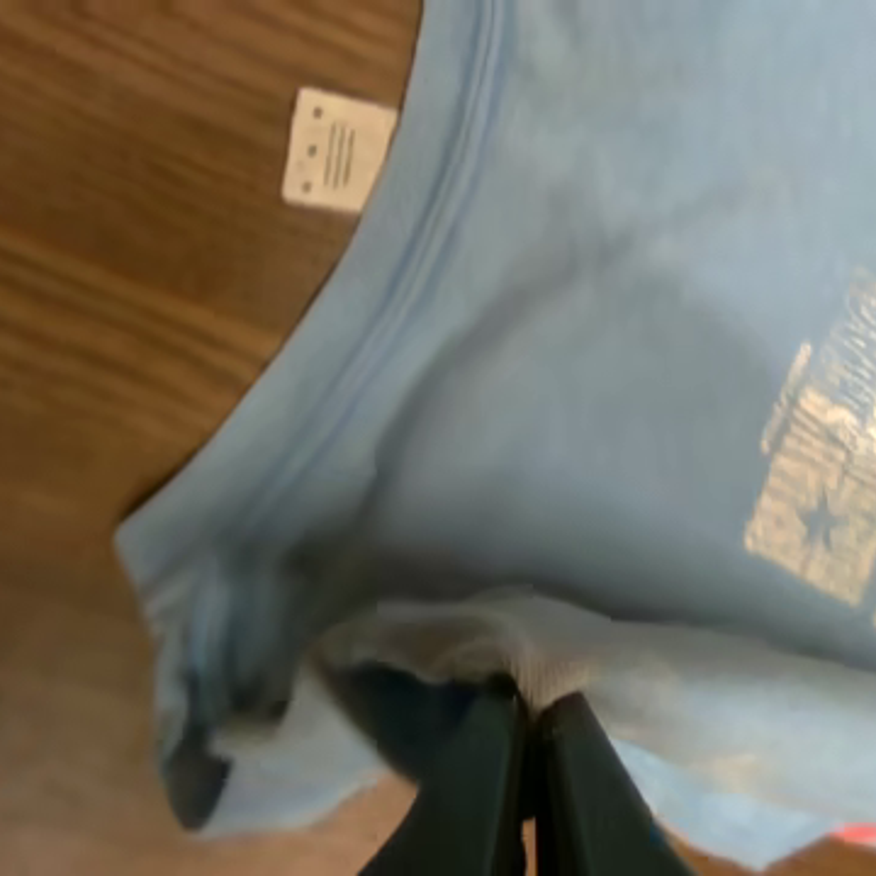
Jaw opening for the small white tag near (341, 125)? 0.8 in
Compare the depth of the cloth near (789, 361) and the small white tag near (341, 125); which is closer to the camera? The small white tag
